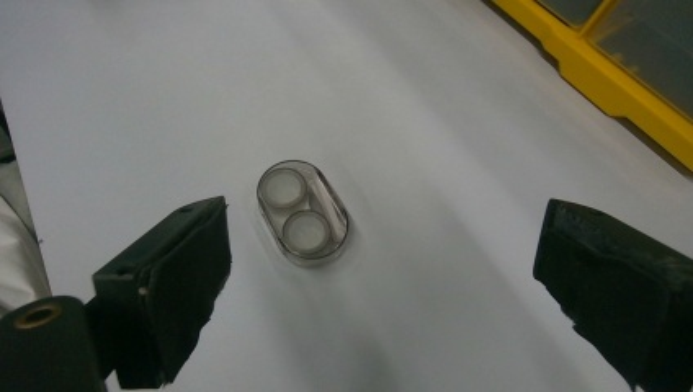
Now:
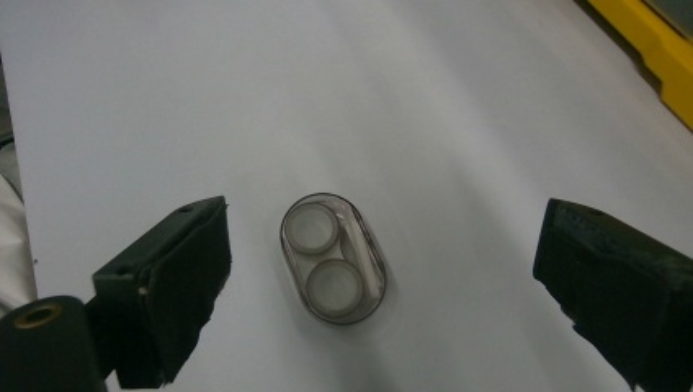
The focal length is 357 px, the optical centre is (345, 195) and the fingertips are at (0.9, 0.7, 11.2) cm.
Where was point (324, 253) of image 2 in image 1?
[295, 206]
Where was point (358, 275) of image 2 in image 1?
[325, 221]
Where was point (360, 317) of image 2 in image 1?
[328, 252]
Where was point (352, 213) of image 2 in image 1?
[316, 174]
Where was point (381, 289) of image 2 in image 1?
[345, 232]
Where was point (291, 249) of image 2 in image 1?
[267, 205]
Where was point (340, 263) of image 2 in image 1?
[309, 213]
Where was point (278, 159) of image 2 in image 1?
[251, 140]
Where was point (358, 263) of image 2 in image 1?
[324, 212]
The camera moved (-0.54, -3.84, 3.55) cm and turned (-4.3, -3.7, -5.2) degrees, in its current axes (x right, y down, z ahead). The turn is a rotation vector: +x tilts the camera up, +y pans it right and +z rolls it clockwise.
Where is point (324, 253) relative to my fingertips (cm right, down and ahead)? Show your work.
Match in image 1: (295, 206)
Lens distortion: small
Corrected for the turn = (295, 206) rotated by (4.3, 3.7, 5.2) degrees = (319, 176)
Disparity in y = 176 - 253 = -77 px
Pixels from centre = 176 - 195 = -19 px
Depth = (focal length * move down - pixels from centre * move ahead) / disparity = (357 * (-3.84) - (-19) * 3.55) / (-77) = (-1370.88 - (-67.45)) / (-77) = -1303.43 / (-77) = 16.9 cm
Right of the camera = (x - centre x) * depth / focal length = (324 - 345) * 16.9 / 357 = -1.0 cm
Down from the camera = (y - centre y) * depth / focal length = (253 - 195) * 16.9 / 357 = 2.7 cm
From the fingertips = (right, down, depth) - fingertips = (-1.0, 2.7, 16.9) - (0.9, 0.7, 11.2) = (-1.9, 2.0, 5.7) cm
Between the fingers? no
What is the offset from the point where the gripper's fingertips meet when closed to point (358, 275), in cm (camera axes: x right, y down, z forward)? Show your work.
Match in image 1: (325, 221)
Lens distortion: small
Corrected for the turn = (325, 221) rotated by (4.3, 3.7, 5.2) degrees = (347, 193)
Disparity in y = 193 - 275 = -82 px
Pixels from centre = 193 - 195 = -2 px
Depth = (focal length * move down - pixels from centre * move ahead) / disparity = (357 * (-3.84) - (-2) * 3.55) / (-82) = (-1370.88 - (-7.1)) / (-82) = -1363.78 / (-82) = 16.6 cm
Right of the camera = (x - centre x) * depth / focal length = (358 - 345) * 16.6 / 357 = 0.6 cm
Down from the camera = (y - centre y) * depth / focal length = (275 - 195) * 16.6 / 357 = 3.7 cm
From the fingertips = (right, down, depth) - fingertips = (0.6, 3.7, 16.6) - (0.9, 0.7, 11.2) = (-0.3, 3.0, 5.4) cm
Between the fingers? no
